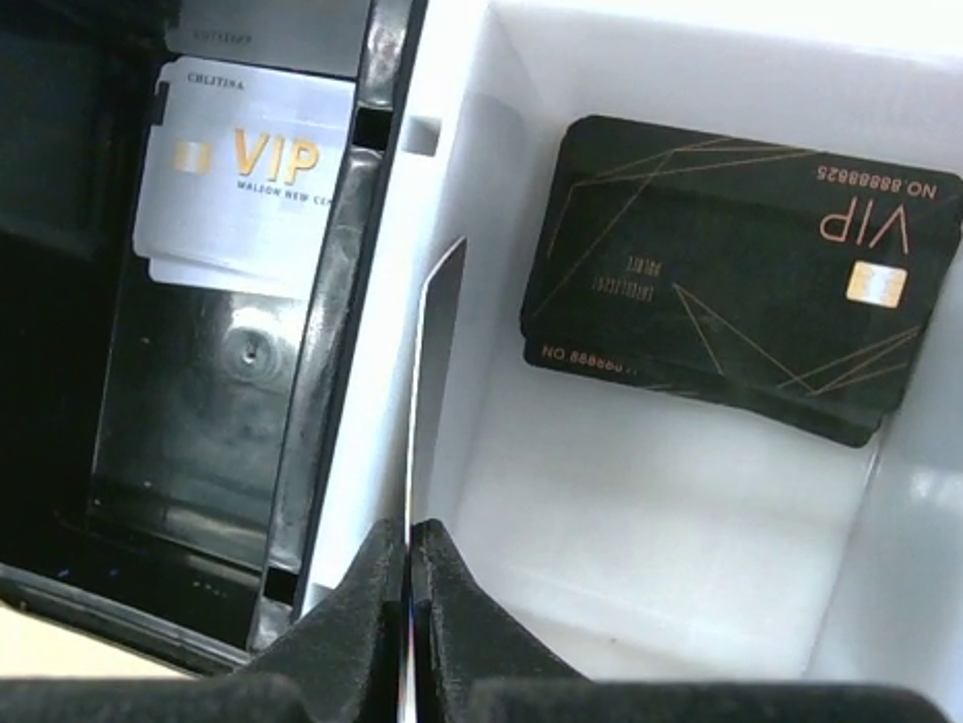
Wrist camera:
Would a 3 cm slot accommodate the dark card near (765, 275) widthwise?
nope
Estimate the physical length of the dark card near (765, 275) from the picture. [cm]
8.9 cm
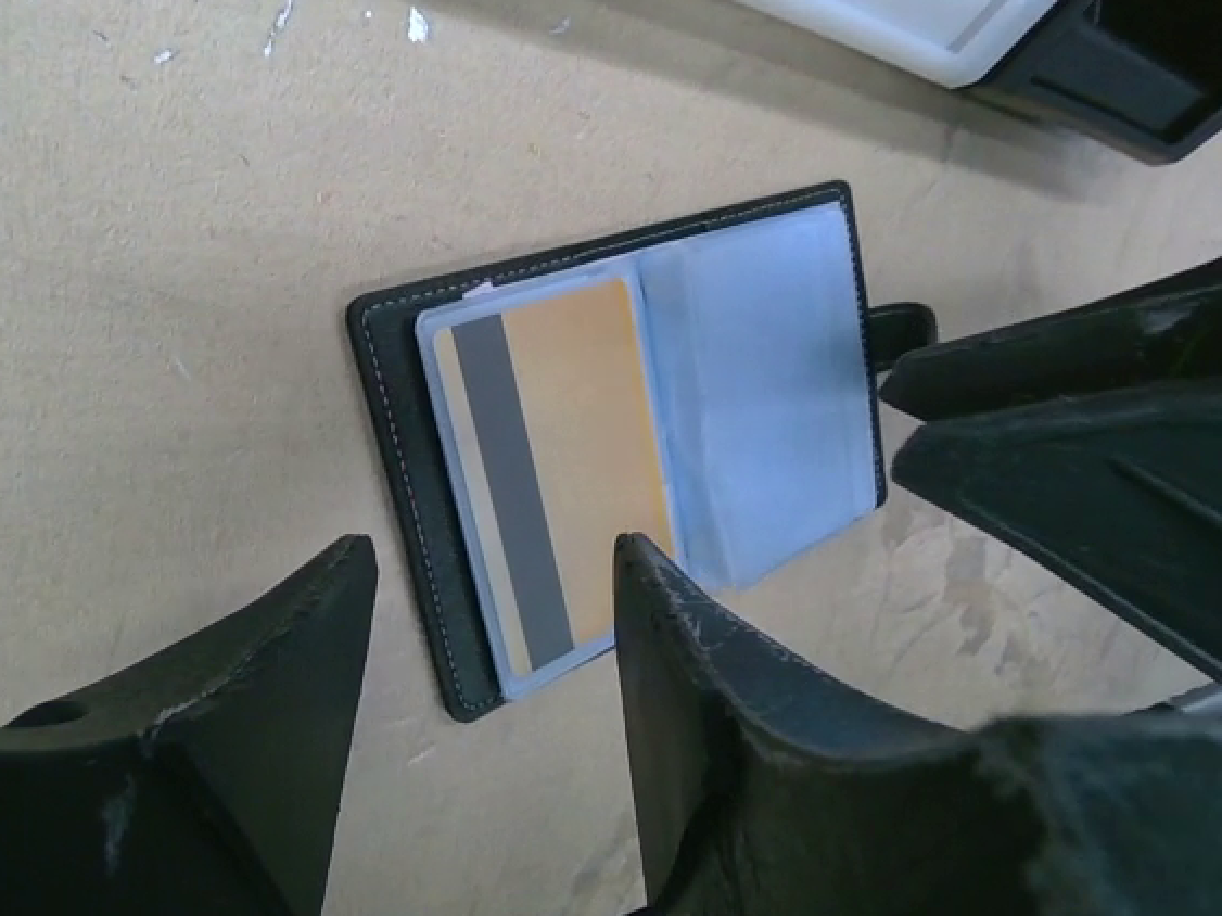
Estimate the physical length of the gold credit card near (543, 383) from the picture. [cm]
8.6 cm
